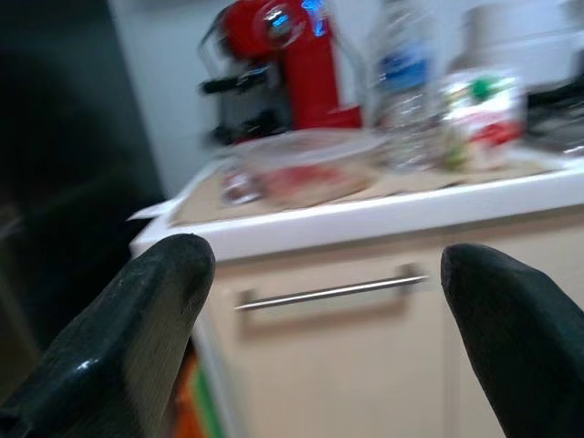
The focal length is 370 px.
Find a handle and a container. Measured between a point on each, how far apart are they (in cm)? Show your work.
Handle: pixel (412, 277), depth: about 40.8 cm
Container: pixel (307, 168), depth: about 38.7 cm
Gap in the image plane: about 16.6 cm
Depth gap = 40.8 - 38.7 = 2.1 cm
Distance = sqrt(gap in the image plane^2 + depth gap^2) = sqrt(16.6^2 + 2.1^2) = 16.7 cm
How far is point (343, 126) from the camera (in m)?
0.75
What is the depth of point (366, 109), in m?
0.86
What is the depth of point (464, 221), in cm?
39.2
